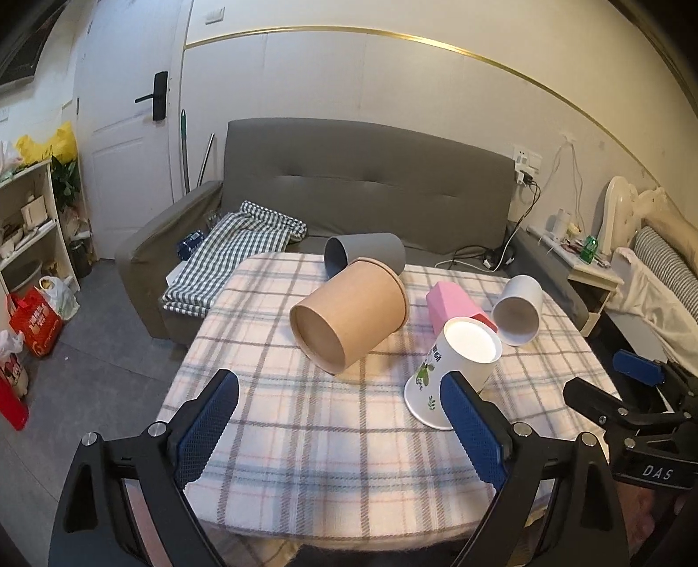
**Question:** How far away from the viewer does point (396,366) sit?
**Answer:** Approx. 264 mm

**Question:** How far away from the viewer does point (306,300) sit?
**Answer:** Approx. 229 mm

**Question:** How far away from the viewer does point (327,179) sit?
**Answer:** Approx. 930 mm

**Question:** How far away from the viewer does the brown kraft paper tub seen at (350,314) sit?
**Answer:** Approx. 219 mm

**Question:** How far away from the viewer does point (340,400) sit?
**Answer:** Approx. 223 mm

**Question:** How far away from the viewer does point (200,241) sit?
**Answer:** Approx. 784 mm

